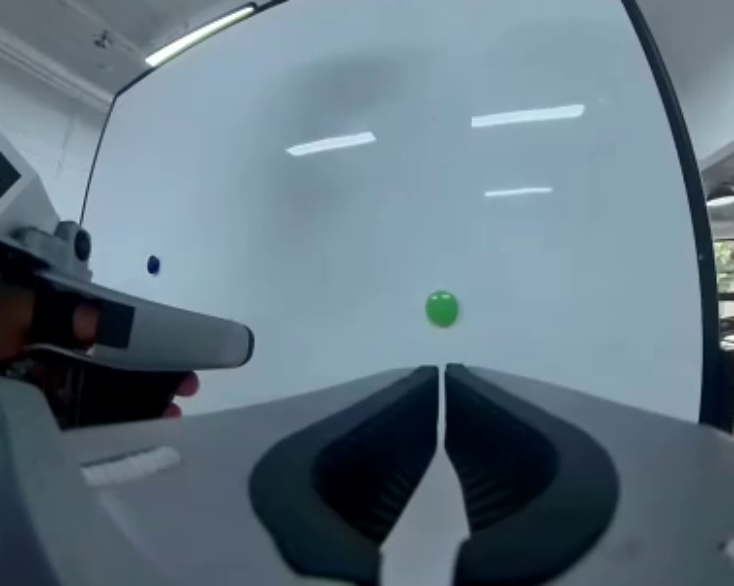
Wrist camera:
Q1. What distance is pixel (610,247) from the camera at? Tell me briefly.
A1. Close to 19.6 centimeters.

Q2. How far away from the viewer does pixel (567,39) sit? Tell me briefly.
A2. Roughly 18.7 centimeters.

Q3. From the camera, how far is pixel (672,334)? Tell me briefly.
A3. Its depth is about 17.6 centimeters.

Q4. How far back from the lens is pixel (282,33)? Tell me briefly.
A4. Approximately 34.6 centimeters.

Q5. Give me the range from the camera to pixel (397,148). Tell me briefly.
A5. About 27.3 centimeters from the camera.

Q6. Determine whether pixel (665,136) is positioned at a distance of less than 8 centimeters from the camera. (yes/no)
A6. No

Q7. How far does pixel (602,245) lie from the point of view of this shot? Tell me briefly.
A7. That's 19.9 centimeters.

